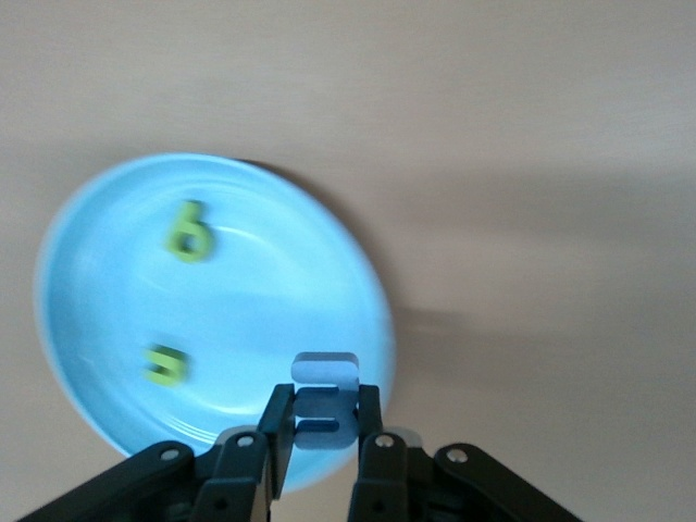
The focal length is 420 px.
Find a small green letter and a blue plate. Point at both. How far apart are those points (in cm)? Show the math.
Small green letter: pixel (189, 241), depth ~ 23.5 cm
Blue plate: pixel (194, 271), depth ~ 24.1 cm
Difference in the image plane ~ 1.6 cm
Depth difference = 24.1 - 23.5 = 0.6 cm
Distance = sqrt(difference in the image plane**2 + depth difference**2) = sqrt(1.6**2 + 0.6**2) = 1.7 cm
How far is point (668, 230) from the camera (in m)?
0.202
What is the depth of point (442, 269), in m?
0.224
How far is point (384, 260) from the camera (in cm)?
22.7
